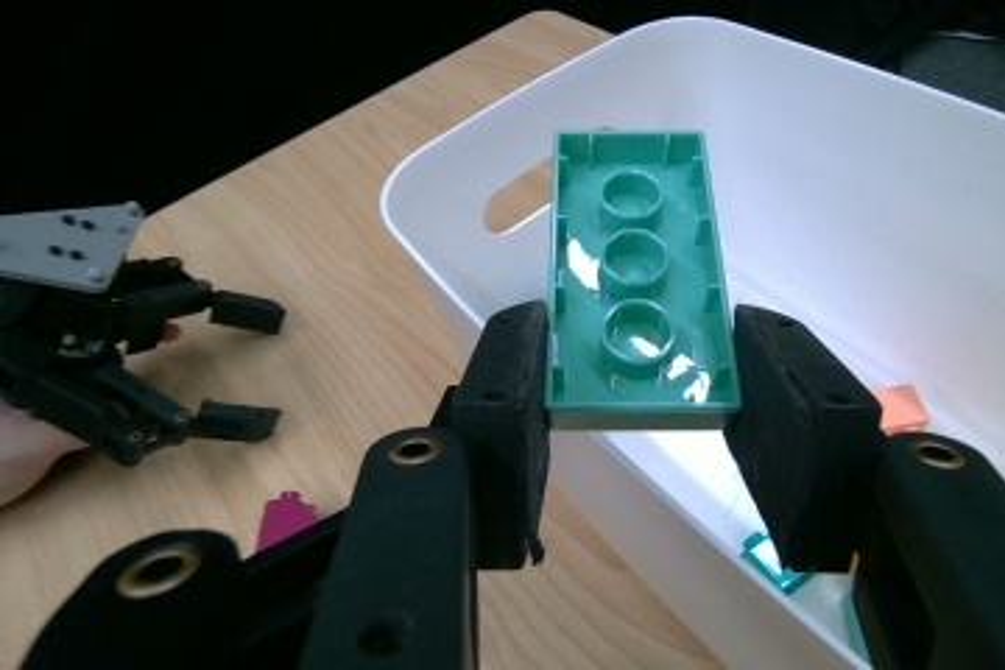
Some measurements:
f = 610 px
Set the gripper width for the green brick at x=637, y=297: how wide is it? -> Approx. 3.2 centimetres
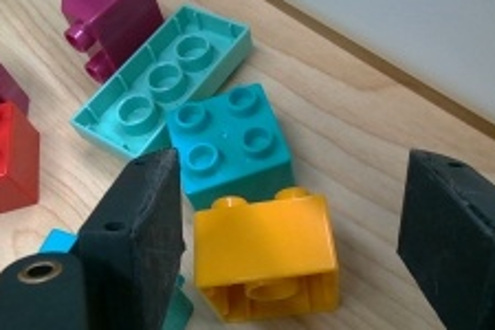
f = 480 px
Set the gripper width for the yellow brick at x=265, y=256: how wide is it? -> Approx. 3.2 centimetres
